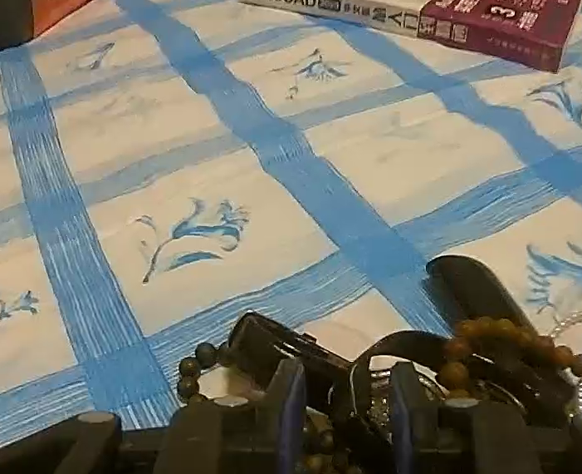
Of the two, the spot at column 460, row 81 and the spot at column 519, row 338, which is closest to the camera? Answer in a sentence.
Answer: Between the spot at column 460, row 81 and the spot at column 519, row 338, the one more in the foreground is the spot at column 519, row 338.
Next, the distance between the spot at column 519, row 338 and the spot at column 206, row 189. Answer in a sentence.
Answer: The spot at column 519, row 338 and the spot at column 206, row 189 are 6.6 inches apart.
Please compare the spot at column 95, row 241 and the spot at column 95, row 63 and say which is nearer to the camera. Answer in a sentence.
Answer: Of the spot at column 95, row 63 and the spot at column 95, row 241, the one nearer the lens is the spot at column 95, row 241.
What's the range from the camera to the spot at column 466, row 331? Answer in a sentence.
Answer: In this image, the depth of the spot at column 466, row 331 is roughly 6.8 inches.
